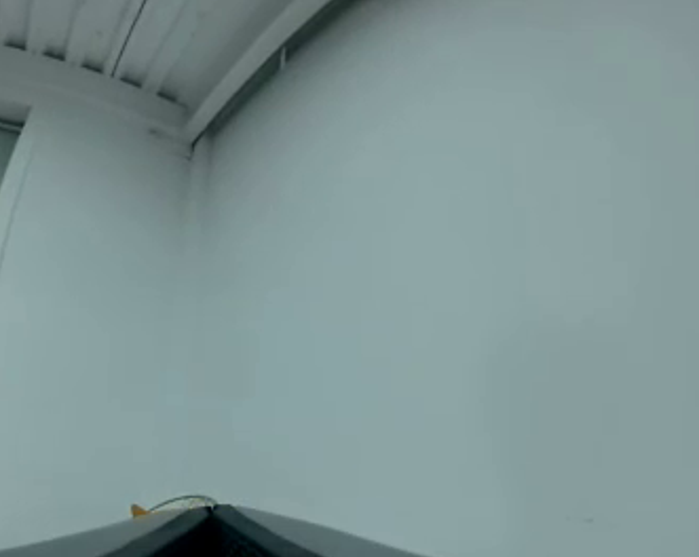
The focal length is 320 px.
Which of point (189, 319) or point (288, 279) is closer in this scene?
point (288, 279)

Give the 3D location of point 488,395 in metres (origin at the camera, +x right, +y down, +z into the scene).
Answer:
(0.343, 0.256, 0.756)

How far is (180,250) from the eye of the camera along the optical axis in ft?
6.35

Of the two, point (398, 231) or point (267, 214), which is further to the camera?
point (267, 214)

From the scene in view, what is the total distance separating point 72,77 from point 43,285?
1.47 metres

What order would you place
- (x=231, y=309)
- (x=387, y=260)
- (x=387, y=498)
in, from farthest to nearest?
1. (x=231, y=309)
2. (x=387, y=260)
3. (x=387, y=498)

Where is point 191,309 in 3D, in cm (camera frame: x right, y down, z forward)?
(-90.5, 15.3, 170.6)

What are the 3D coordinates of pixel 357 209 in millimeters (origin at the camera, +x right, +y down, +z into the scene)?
(33, -238, 1183)

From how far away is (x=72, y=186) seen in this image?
1481 millimetres

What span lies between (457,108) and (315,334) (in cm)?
86.2

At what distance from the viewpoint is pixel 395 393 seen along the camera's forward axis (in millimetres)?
893

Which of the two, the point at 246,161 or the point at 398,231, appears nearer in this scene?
the point at 398,231

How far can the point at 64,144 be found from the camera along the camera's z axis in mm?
1488

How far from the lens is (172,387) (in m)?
1.59

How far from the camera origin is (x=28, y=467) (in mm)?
891

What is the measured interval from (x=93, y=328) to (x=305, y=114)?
5.260 feet

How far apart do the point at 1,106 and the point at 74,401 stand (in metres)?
2.03

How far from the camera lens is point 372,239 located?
43.66 inches

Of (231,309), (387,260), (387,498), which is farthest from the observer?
(231,309)

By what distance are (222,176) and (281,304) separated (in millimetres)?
1071

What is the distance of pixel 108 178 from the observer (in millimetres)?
1672

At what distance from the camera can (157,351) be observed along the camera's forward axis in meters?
1.66

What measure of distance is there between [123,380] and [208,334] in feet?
2.08
